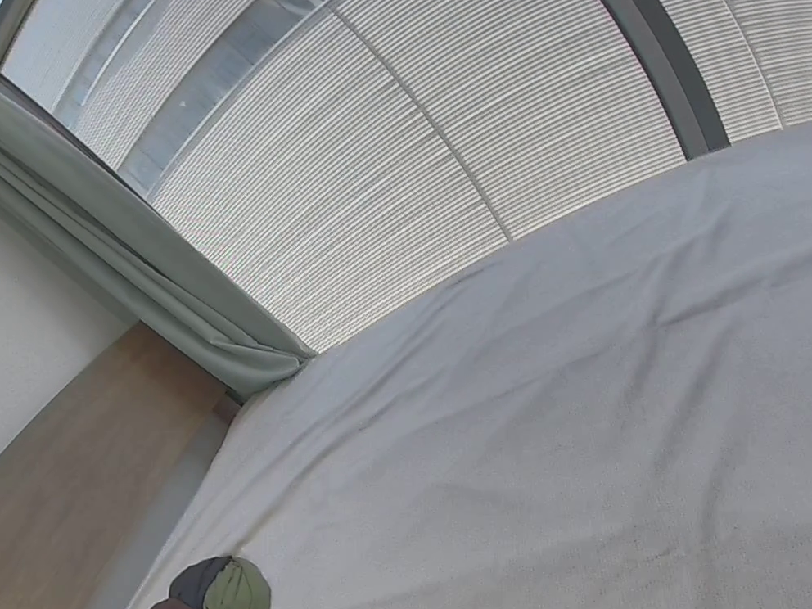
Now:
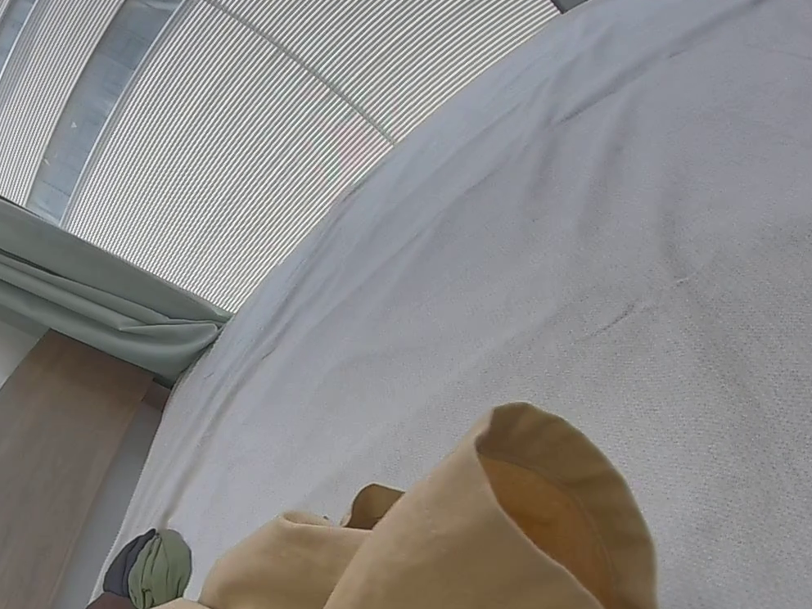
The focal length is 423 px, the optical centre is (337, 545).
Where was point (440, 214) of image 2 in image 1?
[547, 372]
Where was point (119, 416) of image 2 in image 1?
[189, 420]
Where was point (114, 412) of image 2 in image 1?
[185, 415]
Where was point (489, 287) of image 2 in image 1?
[578, 480]
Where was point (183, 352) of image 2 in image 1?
[262, 377]
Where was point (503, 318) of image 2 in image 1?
[584, 515]
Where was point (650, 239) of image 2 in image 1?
[698, 497]
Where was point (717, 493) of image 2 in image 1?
out of view
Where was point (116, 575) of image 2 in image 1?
[190, 586]
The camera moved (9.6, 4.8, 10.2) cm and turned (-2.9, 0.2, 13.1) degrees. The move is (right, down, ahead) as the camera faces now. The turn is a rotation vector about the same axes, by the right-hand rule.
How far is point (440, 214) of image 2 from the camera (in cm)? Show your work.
In image 1: (547, 372)
Lens distortion: too large to triangulate
Depth ≈ 36.1 cm
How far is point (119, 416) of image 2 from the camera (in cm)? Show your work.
In image 1: (189, 420)
Lens distortion: too large to triangulate
Depth ≈ 120.2 cm
